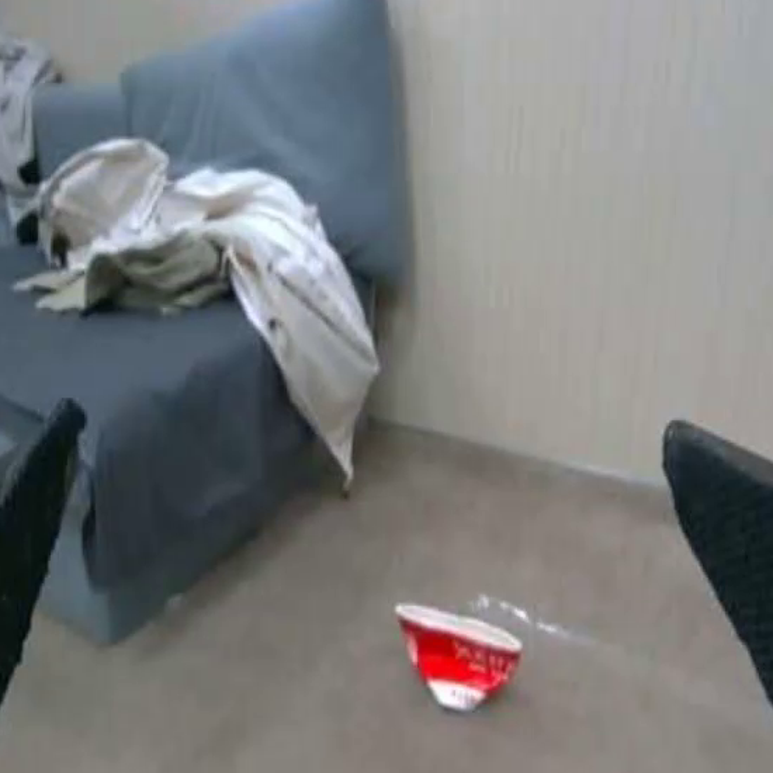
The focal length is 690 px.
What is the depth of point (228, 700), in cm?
87.7
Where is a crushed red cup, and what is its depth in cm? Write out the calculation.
Location: (458, 654)
Endpoints: (408, 649), (511, 675)
Span in the image = sqrt((511 - 408)^2 + (675 - 649)^2) = 106 px
Real span ≈ 12.8 cm
Distance = focal length * real span / span in the image = 690 * 12.8 / 106 = 83.3 cm
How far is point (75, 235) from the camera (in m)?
1.38
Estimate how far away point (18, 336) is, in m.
1.06
